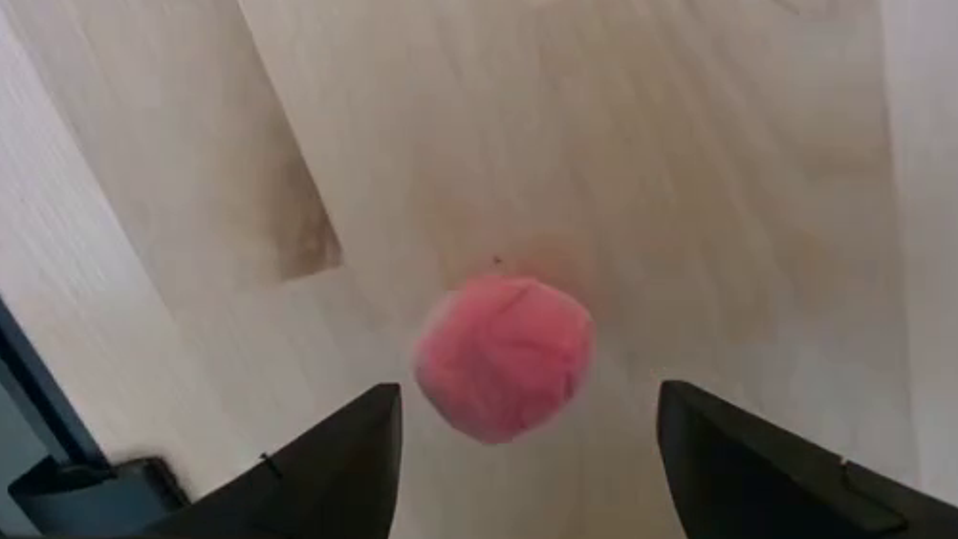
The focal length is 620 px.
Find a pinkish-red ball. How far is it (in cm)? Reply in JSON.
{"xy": [507, 343], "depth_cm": 10.2}
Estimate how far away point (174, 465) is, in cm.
15.8
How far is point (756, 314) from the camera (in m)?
0.11
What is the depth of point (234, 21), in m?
0.10
